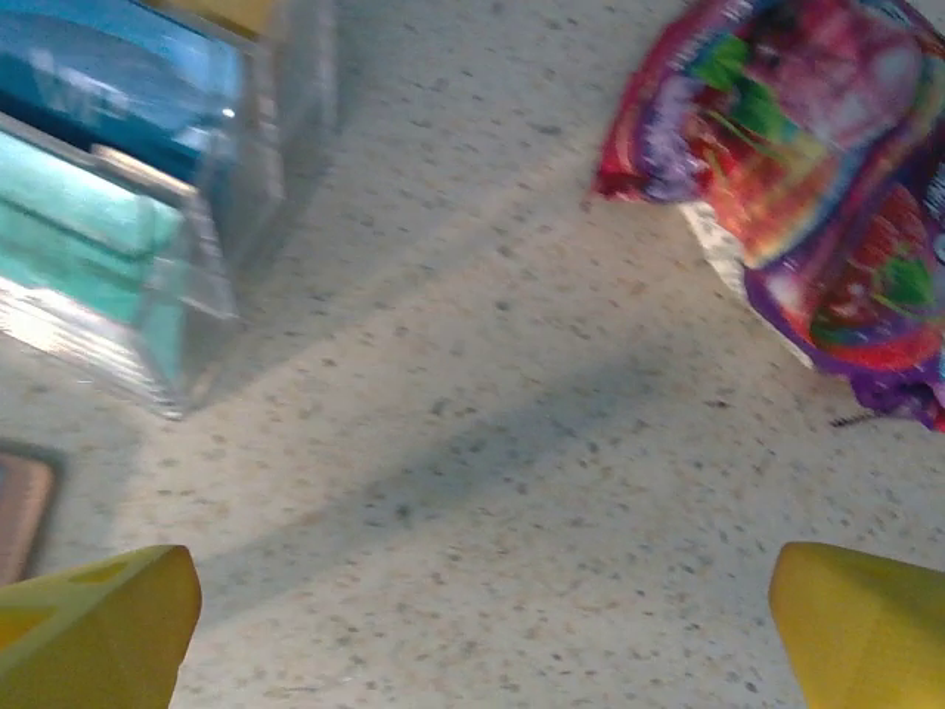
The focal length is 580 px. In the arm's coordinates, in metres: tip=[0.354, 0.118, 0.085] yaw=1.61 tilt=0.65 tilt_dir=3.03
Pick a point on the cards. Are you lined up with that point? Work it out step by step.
Cards: at (89, 222)
Where the gripper would land, going straight down: (453, 529)
Error right in the image ≈ -0.086 m
Error up in the image ≈ 0.074 m
Image right, in the arm's axes = (cos(yaw), sin(yaw)) = (cos(1.61), sin(1.61)) = (-0.039, 0.999)
Image up, in the arm's axes = (-sin(yaw), cos(yaw)) = (-0.999, -0.039)
Move = error right · image right + error up · image up = -0.086 · (-0.039, 0.999) + 0.074 · (-0.999, -0.039) = (-0.071, -0.089) m
New position = tip + move = (0.354, 0.118) + (-0.071, -0.089) = (0.283, 0.029) m
Distance to move = √((-0.071)² + (-0.089)²) = 0.114 m
Lined up (within 0.02 m)? 0.114 ≥ 0.02, so no
